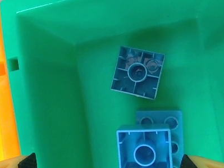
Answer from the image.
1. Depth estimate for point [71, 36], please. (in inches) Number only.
6
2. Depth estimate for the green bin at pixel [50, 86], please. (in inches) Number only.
5
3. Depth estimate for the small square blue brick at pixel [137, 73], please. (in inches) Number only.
6
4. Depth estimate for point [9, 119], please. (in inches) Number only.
4
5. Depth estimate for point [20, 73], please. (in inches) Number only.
4
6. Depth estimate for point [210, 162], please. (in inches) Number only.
3
